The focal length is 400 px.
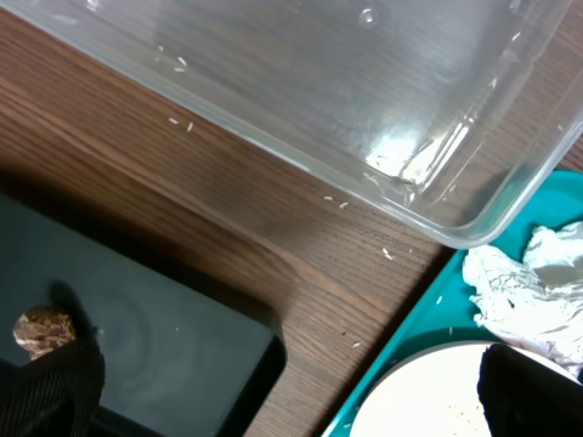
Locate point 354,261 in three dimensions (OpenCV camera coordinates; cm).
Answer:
(4.6, 3.2, 29.2)

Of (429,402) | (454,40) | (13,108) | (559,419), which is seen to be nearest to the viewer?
(559,419)

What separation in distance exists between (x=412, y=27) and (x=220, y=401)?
0.314 metres

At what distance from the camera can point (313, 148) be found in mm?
273

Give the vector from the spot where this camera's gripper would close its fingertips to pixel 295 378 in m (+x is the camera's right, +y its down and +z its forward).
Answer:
(0.004, 0.095, 0.221)

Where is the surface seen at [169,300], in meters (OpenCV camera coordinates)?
(-0.094, 0.063, 0.305)

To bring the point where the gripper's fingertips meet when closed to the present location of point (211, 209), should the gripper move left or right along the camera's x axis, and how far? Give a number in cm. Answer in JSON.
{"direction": "left", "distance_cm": 5.7}

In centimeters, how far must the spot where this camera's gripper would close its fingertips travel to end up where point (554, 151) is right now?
14.4

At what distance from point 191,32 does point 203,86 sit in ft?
0.116

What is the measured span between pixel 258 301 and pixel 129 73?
18.6 cm

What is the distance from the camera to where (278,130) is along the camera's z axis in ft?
0.892

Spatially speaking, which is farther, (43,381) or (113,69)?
(113,69)

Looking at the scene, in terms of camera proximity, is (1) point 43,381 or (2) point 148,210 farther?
(2) point 148,210

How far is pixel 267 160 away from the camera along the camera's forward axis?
27.9 cm

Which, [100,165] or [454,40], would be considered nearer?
[454,40]

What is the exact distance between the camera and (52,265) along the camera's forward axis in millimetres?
303

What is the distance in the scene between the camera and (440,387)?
11.84 inches

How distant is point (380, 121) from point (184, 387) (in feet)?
0.848

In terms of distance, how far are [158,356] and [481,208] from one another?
262 mm

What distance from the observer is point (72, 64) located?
271mm

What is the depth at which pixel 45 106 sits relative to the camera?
27.8 cm

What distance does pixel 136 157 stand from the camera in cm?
28.3

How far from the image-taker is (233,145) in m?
0.278

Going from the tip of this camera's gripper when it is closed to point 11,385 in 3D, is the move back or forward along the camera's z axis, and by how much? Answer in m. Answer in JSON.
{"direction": "back", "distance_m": 0.027}

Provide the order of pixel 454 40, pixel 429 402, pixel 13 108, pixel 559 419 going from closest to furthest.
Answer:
pixel 559 419, pixel 454 40, pixel 13 108, pixel 429 402

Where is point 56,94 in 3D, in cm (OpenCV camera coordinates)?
(-16.5, -8.7, 27.6)
